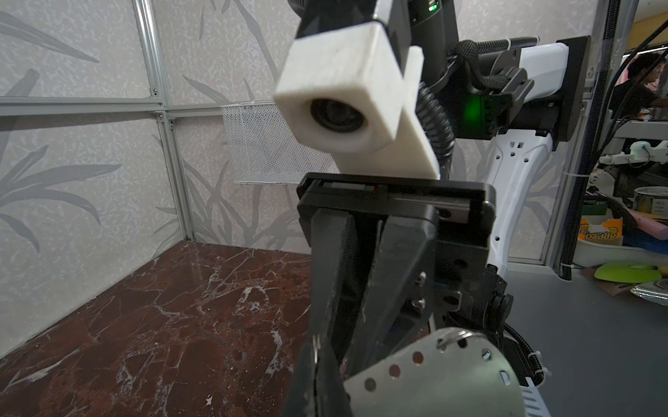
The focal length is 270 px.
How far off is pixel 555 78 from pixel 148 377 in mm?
680

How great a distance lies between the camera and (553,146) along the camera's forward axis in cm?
39.0

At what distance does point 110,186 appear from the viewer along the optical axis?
0.634m

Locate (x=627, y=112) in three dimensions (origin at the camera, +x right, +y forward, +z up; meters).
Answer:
(0.546, 0.539, 0.169)

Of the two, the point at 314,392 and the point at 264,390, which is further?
the point at 264,390

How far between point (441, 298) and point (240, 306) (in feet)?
1.605

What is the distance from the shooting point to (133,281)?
62.3 centimetres

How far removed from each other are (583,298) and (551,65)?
1.515ft

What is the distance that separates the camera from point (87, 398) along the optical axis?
1.209 ft

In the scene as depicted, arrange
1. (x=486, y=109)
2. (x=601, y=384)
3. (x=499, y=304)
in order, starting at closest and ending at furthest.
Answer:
(x=486, y=109) < (x=499, y=304) < (x=601, y=384)

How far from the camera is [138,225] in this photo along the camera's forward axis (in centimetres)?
71.2

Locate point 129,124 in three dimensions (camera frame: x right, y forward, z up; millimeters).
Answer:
(-539, 671, 206)

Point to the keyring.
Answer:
[459, 336]

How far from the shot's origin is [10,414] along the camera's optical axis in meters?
0.346

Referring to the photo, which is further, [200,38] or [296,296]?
[200,38]

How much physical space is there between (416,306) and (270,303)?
1.547 ft

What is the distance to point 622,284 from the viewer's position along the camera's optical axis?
0.580 metres

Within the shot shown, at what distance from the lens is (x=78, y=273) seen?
0.572 m
